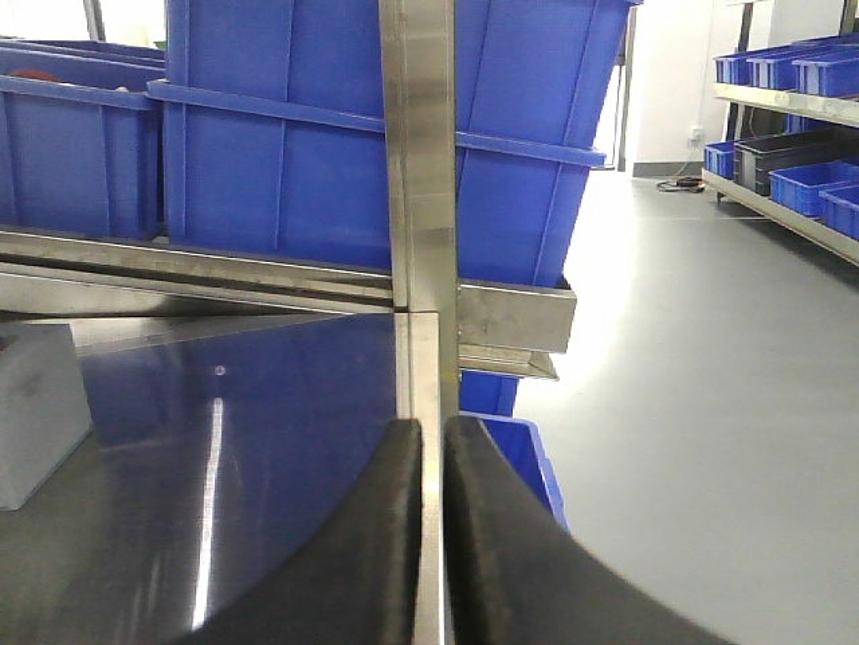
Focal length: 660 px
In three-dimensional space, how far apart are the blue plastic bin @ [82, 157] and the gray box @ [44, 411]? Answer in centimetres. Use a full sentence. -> From the blue plastic bin @ [82, 157] to the gray box @ [44, 411] it is 40 centimetres.
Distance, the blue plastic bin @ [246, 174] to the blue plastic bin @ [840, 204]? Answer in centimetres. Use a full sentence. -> The real-world distance between the blue plastic bin @ [246, 174] and the blue plastic bin @ [840, 204] is approximately 297 centimetres.
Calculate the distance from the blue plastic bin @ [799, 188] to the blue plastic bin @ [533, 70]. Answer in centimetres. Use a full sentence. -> A straight line from the blue plastic bin @ [799, 188] to the blue plastic bin @ [533, 70] would be 304 centimetres long.
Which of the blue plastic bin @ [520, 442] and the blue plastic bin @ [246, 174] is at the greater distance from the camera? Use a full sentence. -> Seen from the camera, of the blue plastic bin @ [520, 442] and the blue plastic bin @ [246, 174] the further one is the blue plastic bin @ [520, 442].
